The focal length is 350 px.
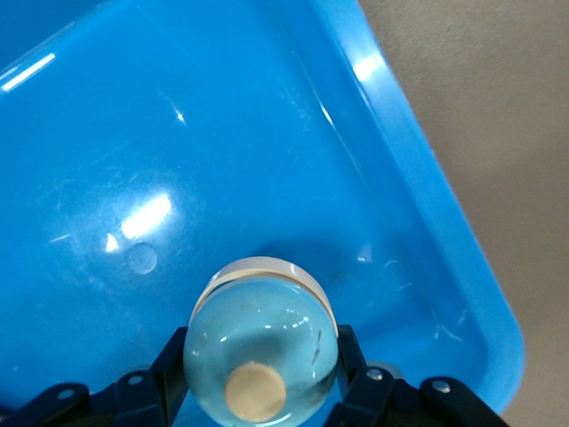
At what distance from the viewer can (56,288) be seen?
0.181 m

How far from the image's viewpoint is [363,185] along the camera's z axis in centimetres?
16.3

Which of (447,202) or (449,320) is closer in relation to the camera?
(447,202)

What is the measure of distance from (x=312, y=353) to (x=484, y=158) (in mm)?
121

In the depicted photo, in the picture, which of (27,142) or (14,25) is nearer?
(14,25)

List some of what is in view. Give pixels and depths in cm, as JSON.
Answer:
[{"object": "blue bell", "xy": [261, 351], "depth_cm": 11.7}]

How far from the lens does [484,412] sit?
92 millimetres

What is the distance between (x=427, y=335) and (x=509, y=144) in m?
0.100

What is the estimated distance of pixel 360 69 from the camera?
12.9 cm

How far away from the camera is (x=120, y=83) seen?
163 millimetres

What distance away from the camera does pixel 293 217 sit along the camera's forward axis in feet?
0.553

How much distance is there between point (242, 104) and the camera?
0.529ft

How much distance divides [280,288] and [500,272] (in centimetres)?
11.7

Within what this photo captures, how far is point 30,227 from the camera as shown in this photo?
17.6cm

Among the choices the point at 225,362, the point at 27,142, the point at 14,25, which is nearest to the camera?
the point at 225,362

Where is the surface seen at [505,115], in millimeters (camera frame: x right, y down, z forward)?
(102, -46, 158)

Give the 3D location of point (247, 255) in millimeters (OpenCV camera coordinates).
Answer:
(-19, 20, 173)

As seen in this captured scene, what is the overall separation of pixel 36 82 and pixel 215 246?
4.59 inches
